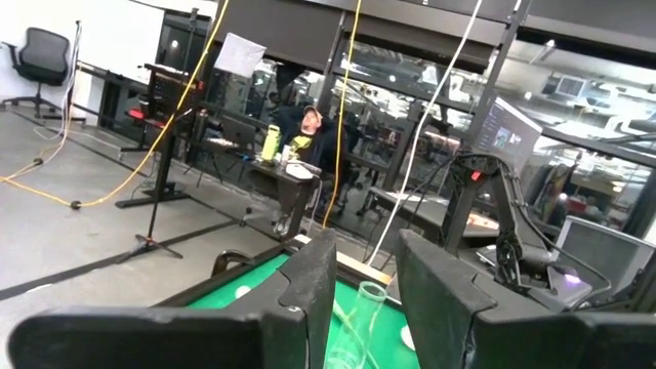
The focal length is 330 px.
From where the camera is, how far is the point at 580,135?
315.5cm

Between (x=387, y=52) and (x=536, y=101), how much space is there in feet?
5.01

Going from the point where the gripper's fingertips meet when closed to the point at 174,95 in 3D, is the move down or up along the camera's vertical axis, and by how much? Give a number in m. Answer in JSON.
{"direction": "up", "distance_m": 0.634}

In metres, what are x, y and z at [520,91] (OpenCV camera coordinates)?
(1.848, -0.939, 3.219)

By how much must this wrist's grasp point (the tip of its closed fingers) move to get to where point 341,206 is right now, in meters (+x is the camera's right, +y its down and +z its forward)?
(0.108, 0.189, 3.578)

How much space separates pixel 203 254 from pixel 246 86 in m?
2.02

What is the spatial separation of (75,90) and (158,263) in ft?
10.67

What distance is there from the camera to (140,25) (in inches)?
140.14

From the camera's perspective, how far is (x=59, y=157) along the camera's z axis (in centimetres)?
306.3

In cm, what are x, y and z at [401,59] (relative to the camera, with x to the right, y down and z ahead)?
(71.0, -129.3, 334.9)

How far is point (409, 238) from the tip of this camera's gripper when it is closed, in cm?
1.8

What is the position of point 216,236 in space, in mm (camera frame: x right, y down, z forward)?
(-920, 390, 2665)

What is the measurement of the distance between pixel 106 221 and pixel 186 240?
0.55 metres

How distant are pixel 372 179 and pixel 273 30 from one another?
186.3 centimetres

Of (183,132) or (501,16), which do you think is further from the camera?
(501,16)

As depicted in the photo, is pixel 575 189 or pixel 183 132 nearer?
pixel 183 132

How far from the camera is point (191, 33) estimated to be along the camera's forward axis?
3.42m

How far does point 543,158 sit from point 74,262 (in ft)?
12.72

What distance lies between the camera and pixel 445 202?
154.9cm

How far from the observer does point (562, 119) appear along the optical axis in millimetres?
3176

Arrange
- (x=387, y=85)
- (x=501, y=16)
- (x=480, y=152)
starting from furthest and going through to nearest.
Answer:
(x=387, y=85), (x=501, y=16), (x=480, y=152)

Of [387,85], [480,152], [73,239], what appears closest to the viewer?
[480,152]

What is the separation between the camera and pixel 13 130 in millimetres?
3315

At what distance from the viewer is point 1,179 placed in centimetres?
237.9

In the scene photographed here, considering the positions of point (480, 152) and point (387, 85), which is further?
point (387, 85)

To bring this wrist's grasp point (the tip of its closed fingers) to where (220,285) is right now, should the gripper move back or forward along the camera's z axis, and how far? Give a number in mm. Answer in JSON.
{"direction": "forward", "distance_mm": 542}

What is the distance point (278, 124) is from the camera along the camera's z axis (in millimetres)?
2503
